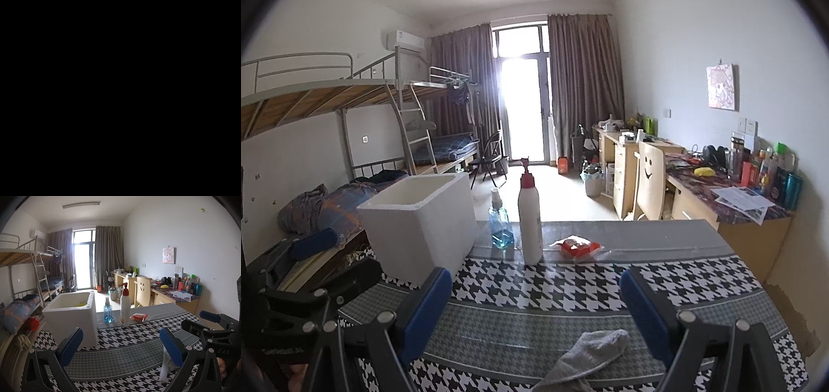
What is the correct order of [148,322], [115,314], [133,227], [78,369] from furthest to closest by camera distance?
[133,227]
[115,314]
[148,322]
[78,369]

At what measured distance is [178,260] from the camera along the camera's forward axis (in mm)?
1105

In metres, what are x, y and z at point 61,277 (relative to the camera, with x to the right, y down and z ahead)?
(-2.143, -0.845, 2.801)

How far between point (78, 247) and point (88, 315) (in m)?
3.73

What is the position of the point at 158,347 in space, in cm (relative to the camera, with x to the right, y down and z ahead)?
(13.6, 16.7, 28.3)

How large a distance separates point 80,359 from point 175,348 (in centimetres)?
27.6

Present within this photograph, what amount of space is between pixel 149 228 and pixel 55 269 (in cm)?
339.3

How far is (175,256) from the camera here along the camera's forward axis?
3.744ft

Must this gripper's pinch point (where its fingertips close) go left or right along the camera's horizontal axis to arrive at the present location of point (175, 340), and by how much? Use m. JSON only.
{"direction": "right", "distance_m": 0.053}

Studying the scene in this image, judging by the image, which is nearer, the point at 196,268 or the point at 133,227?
the point at 196,268

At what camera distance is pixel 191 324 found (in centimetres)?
10.1

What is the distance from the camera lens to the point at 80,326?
0.24 metres

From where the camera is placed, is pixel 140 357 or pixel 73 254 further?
pixel 73 254

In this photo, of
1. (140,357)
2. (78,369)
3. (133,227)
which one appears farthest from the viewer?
(133,227)

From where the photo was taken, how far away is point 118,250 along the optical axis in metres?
3.23

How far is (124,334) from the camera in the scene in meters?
0.36

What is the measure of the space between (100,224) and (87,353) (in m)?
4.00

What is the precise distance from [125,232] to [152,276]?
2.37 metres

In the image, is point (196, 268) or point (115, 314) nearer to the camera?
point (115, 314)

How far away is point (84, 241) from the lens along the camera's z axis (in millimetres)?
2872

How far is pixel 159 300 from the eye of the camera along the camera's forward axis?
3.091ft

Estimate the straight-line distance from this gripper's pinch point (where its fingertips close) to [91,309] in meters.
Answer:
0.13

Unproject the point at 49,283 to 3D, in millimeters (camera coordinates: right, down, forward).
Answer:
(-2327, -570, 2343)

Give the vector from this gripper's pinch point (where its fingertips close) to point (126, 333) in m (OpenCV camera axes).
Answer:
(0.023, 0.098, 0.233)

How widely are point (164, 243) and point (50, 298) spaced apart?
2448 millimetres

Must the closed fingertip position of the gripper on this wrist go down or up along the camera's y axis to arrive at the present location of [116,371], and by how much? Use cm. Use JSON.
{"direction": "down", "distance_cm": 16.2}

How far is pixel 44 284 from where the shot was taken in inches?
85.03
